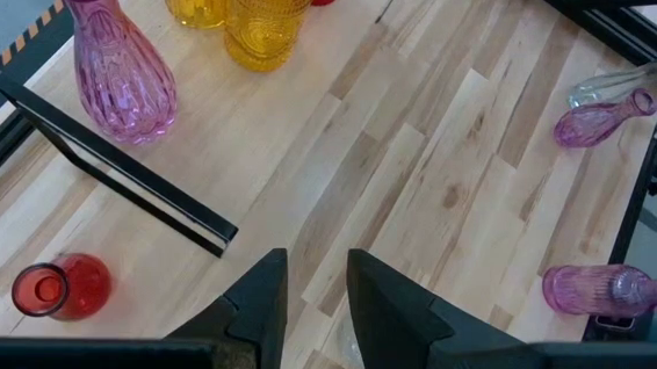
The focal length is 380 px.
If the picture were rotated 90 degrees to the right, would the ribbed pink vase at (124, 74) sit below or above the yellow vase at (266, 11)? Above
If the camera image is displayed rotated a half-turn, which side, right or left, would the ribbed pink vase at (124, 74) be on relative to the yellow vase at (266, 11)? Right
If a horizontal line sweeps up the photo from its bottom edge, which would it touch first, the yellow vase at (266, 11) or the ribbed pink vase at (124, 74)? The ribbed pink vase
